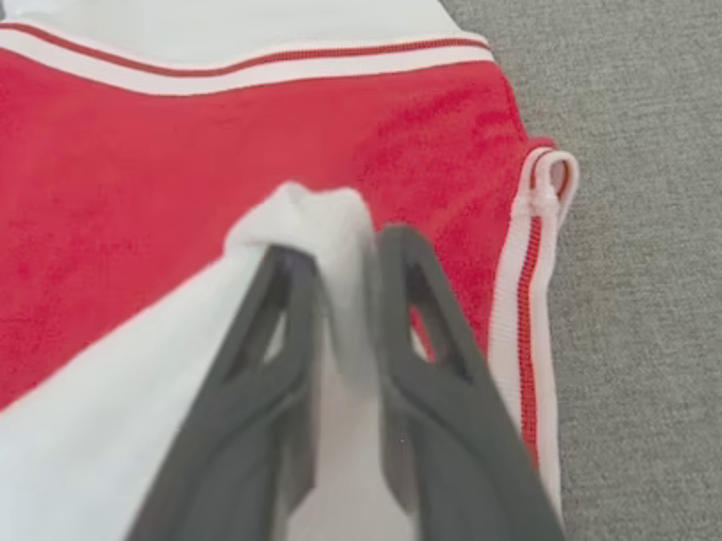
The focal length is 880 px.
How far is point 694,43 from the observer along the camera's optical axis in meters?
0.244

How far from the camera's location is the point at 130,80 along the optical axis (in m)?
0.255

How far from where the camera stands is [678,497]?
180mm

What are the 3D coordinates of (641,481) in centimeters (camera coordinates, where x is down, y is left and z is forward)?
(4.2, -5.7, 18.2)

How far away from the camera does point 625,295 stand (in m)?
0.203

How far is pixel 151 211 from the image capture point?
0.746 feet

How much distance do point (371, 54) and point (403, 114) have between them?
0.086ft

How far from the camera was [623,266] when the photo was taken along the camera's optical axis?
20.6 centimetres

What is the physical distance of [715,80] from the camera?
23.5cm

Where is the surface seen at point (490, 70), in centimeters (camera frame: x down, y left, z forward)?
(-5.4, -3.5, 23.1)

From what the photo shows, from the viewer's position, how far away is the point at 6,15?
0.285 m

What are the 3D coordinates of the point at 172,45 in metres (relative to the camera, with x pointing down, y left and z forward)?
(-0.070, 0.058, 0.264)

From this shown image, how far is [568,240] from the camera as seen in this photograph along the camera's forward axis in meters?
0.213

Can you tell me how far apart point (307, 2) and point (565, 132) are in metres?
0.095
